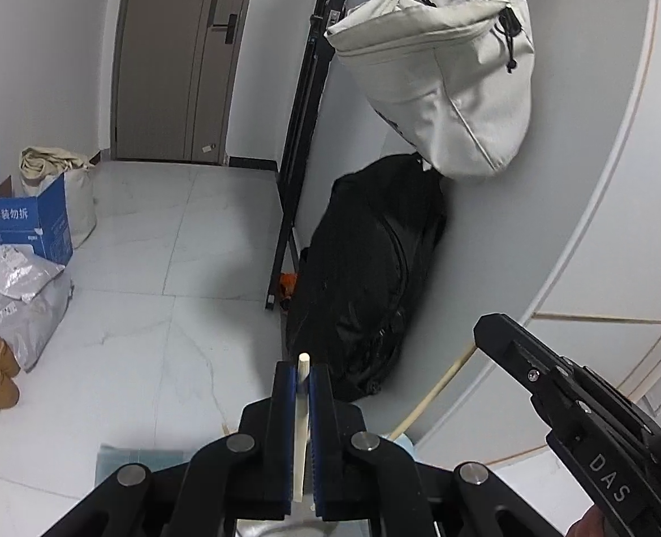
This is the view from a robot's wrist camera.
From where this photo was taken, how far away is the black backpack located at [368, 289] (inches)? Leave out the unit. 19.2
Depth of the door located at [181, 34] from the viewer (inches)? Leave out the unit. 67.6
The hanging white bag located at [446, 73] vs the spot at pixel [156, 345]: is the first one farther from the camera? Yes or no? No.
